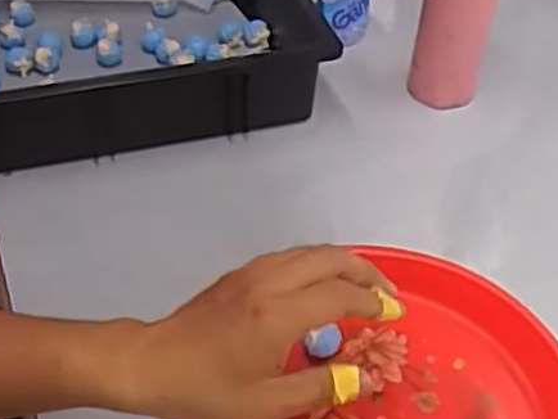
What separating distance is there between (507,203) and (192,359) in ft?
1.24

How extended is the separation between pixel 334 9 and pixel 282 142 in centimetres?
18.2

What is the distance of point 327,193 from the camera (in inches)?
28.83

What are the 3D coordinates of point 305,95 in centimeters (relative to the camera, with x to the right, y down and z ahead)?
(2.4, -10.7, 76.4)

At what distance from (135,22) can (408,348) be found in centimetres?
48.8

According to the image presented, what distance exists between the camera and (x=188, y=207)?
72.9 centimetres

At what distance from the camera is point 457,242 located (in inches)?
27.10

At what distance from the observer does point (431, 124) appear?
0.81 meters

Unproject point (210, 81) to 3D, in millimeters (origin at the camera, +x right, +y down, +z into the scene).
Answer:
(-60, -111, 696)

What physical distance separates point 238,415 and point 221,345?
0.04 m

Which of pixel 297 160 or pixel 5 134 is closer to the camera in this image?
pixel 5 134

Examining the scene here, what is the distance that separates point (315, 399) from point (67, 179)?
366 millimetres

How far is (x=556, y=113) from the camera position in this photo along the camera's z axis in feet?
2.68

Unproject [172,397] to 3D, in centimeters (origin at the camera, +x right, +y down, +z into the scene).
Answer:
(-5.9, 10.4, 44.5)

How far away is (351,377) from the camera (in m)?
0.47

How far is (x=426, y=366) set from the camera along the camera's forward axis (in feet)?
1.94

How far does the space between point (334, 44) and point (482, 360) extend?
30.1 centimetres

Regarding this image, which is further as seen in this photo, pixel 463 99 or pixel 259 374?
pixel 463 99

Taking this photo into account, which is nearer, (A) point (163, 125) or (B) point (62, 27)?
(A) point (163, 125)

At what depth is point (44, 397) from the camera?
1.520 ft

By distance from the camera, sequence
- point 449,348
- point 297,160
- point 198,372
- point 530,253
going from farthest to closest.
point 297,160, point 530,253, point 449,348, point 198,372

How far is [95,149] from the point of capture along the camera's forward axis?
72.8 cm

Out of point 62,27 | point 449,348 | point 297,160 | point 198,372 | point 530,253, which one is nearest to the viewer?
point 198,372
